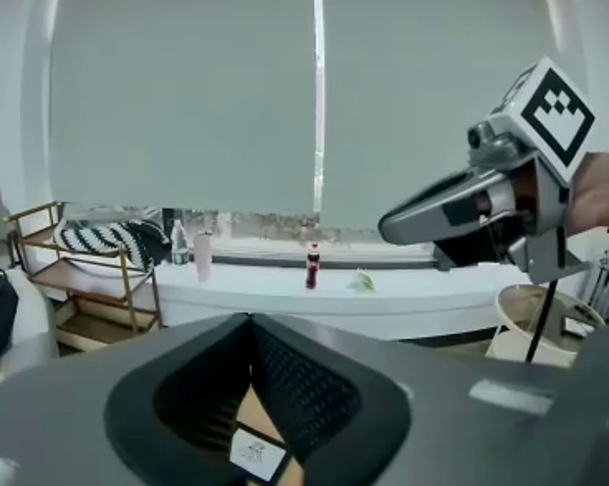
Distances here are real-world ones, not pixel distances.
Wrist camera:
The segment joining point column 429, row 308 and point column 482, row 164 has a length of 135.3 centimetres.
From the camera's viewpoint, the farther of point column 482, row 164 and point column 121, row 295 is point column 121, row 295.
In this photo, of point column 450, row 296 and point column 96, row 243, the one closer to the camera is point column 96, row 243.
